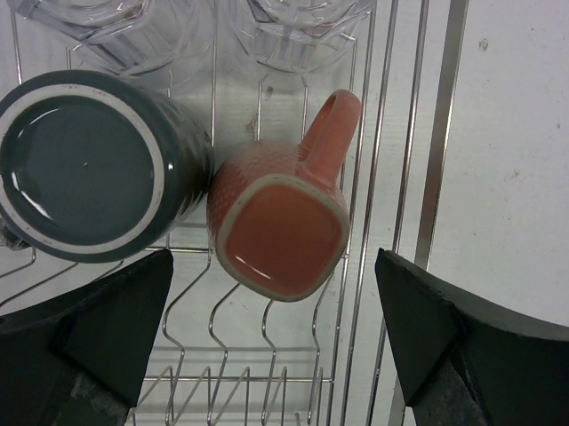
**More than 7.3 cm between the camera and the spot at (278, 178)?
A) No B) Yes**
B)

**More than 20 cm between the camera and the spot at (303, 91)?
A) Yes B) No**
A)

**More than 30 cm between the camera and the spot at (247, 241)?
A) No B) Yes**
A)

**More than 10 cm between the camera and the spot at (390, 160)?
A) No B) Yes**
B)

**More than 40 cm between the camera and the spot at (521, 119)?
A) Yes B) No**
B)

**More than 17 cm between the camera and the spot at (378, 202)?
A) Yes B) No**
A)

